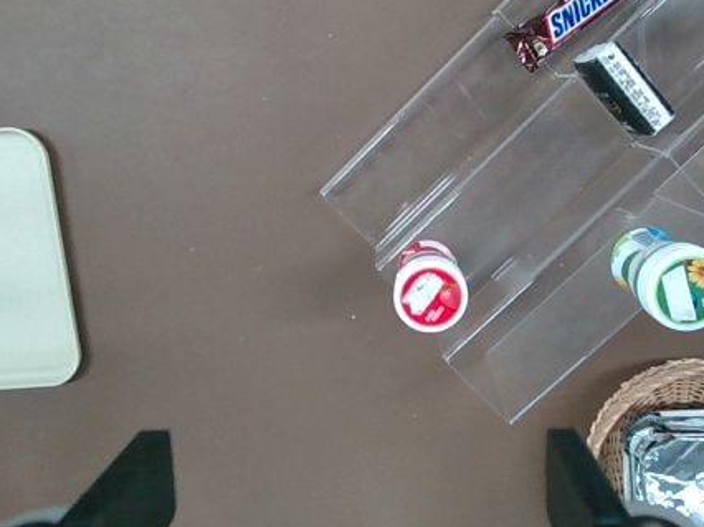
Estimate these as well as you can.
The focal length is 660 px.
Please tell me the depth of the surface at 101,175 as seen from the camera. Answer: That's 0.645 m.
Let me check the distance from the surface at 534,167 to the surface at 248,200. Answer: Around 0.274 m.
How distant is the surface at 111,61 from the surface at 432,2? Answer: Approximately 0.302 m.
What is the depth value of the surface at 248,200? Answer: The camera is 0.636 m from the surface at 248,200.
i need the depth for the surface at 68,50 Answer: It's roughly 0.619 m from the lens.
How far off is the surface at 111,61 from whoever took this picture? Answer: The camera is 0.618 m from the surface at 111,61.
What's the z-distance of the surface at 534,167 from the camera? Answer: Its depth is about 0.599 m.
